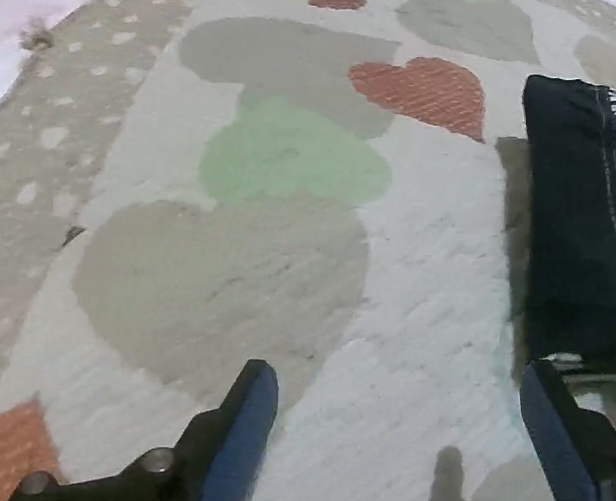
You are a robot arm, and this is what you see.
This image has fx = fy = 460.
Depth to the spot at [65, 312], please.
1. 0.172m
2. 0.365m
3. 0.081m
1
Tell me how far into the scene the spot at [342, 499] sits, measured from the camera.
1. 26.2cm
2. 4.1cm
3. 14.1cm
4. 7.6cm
3
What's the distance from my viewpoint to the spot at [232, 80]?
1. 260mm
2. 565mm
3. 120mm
1
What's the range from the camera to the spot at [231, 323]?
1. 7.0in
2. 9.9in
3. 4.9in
1
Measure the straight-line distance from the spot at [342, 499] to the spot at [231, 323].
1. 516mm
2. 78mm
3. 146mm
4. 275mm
2
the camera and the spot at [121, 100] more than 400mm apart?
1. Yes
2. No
2
